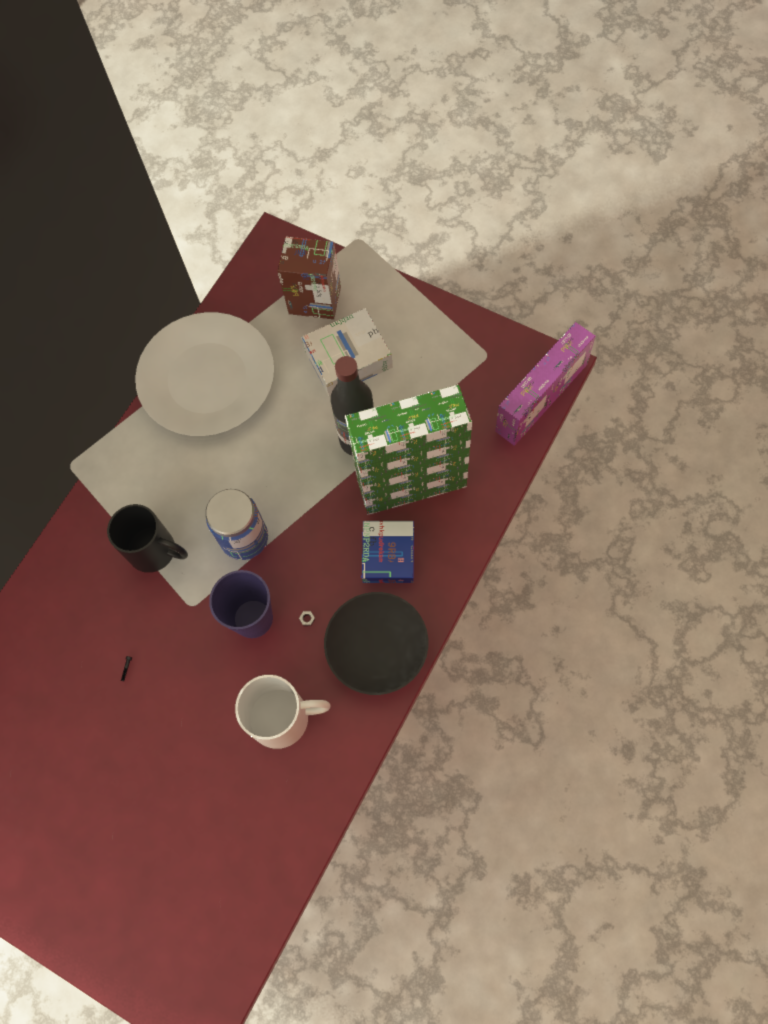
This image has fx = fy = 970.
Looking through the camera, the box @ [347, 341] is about 152 centimeters away.
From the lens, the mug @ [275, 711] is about 136 centimeters away.
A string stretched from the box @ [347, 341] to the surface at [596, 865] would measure 118 centimeters.
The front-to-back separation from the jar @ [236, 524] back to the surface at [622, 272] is 110 centimeters.
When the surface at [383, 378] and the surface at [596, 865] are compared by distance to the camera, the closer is the surface at [383, 378].
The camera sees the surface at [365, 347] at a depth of 151 centimeters.
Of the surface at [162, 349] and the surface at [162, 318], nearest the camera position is the surface at [162, 349].
